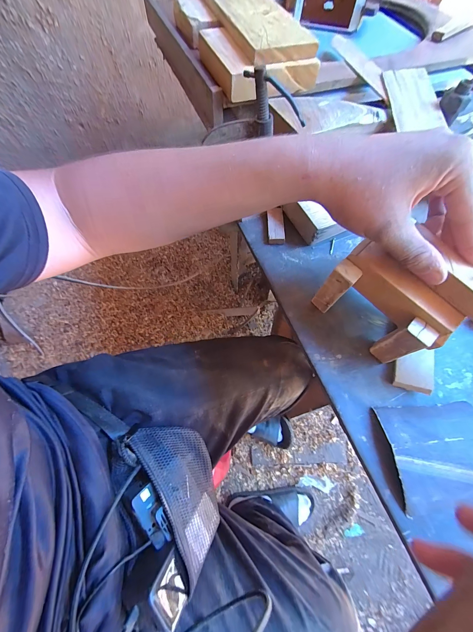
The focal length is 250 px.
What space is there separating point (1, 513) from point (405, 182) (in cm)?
37.3

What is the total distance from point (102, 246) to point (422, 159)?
0.891 ft

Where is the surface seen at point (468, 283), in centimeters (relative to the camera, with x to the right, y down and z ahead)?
(17.6, -2.5, 19.3)

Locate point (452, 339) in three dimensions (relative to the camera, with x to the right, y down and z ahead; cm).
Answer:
(23.8, 2.6, 27.9)

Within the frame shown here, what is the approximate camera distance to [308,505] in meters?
0.80

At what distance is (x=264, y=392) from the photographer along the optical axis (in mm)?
434

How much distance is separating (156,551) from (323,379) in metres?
0.29

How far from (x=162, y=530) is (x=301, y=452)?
2.176 ft

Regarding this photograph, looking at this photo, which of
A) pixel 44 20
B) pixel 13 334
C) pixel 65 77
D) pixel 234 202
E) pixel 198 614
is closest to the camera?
pixel 234 202

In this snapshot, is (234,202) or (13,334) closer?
(234,202)

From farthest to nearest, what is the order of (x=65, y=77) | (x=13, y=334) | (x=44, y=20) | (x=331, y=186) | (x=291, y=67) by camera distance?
(x=13, y=334), (x=65, y=77), (x=44, y=20), (x=291, y=67), (x=331, y=186)

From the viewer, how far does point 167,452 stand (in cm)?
34.3

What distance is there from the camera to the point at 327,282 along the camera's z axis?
0.821 ft

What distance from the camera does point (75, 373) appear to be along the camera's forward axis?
0.38 meters

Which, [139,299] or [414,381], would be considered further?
[139,299]

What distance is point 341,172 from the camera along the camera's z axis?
170 millimetres

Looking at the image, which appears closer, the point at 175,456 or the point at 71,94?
the point at 175,456

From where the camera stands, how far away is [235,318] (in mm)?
1011

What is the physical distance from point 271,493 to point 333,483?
0.21 metres

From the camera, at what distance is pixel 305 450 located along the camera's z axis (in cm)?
85.7

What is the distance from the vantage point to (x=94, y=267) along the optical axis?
1040mm

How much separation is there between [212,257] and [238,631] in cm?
100.0

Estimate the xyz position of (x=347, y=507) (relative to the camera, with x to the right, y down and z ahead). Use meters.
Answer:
(0.357, 0.615, 0.815)
